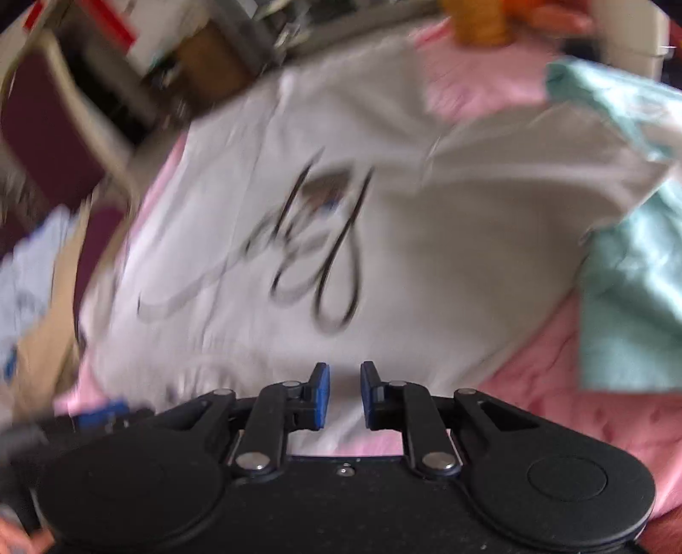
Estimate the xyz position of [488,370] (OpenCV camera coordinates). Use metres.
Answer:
(0.067, 0.036, 0.138)

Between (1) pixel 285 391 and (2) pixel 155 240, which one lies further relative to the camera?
(2) pixel 155 240

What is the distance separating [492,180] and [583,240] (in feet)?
0.23

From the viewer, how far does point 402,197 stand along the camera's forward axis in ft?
0.70

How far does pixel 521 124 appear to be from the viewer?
163 mm

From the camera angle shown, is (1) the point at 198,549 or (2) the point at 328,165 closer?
(1) the point at 198,549

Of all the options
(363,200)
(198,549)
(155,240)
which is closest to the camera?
(198,549)

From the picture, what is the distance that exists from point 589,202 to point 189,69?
2458 millimetres

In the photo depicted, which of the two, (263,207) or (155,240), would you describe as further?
(155,240)

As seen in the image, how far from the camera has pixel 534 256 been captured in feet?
0.49

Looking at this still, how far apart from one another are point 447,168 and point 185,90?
2449 mm

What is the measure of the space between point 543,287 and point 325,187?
0.19 m

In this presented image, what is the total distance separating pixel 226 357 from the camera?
0.21m

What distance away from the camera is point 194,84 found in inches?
67.25

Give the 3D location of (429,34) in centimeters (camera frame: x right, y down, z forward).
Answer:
(12.2, -39.5, 34.5)

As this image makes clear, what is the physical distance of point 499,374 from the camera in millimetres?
135

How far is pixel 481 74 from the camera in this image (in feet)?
0.84

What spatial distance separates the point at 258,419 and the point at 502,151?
7.88 inches

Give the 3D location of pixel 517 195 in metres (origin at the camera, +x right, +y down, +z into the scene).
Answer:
(0.098, -0.058, 0.159)

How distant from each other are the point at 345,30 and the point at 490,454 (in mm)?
2359

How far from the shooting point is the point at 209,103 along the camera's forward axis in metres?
1.87

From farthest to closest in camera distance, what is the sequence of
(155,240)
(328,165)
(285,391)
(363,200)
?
(155,240)
(328,165)
(363,200)
(285,391)

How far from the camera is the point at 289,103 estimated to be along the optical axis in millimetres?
388
